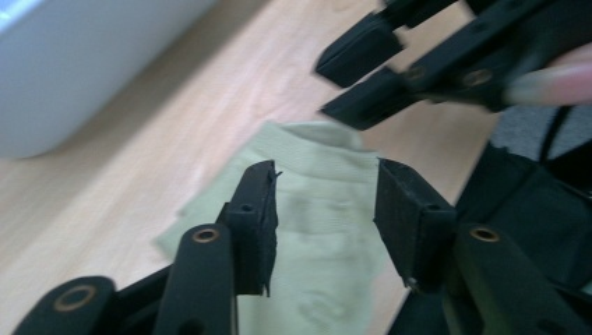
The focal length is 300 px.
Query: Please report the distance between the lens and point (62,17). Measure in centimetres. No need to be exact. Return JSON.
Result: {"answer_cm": 11}
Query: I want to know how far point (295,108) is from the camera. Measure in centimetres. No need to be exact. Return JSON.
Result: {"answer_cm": 19}
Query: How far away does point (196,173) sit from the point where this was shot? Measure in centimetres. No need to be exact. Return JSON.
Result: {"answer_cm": 17}
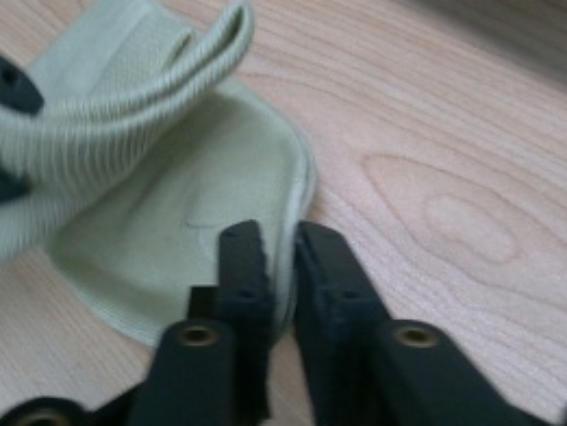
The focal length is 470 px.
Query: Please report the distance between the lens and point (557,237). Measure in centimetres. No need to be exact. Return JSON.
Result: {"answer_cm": 12}
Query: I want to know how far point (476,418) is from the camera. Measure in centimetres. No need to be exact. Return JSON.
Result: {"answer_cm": 5}
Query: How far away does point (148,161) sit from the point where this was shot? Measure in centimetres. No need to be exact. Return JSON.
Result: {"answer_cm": 12}
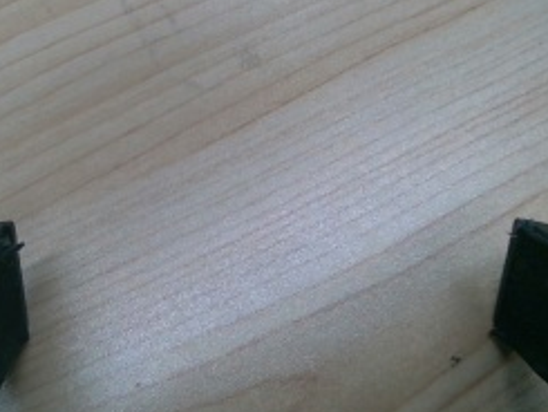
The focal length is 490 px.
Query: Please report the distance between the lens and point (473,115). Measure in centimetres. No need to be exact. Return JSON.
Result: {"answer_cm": 12}
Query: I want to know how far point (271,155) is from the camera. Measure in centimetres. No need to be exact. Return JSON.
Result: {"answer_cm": 11}
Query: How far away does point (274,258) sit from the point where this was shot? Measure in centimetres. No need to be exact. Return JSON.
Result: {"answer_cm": 10}
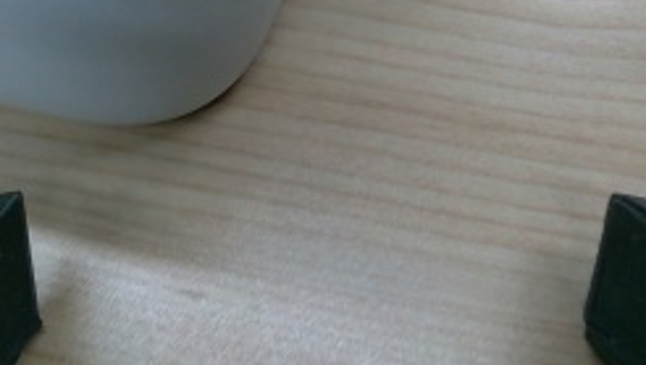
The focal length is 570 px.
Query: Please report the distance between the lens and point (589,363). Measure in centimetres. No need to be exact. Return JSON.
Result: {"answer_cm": 10}
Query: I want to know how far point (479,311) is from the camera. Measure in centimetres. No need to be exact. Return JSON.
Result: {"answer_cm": 10}
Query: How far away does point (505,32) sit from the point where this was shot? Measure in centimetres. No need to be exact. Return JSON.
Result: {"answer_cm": 13}
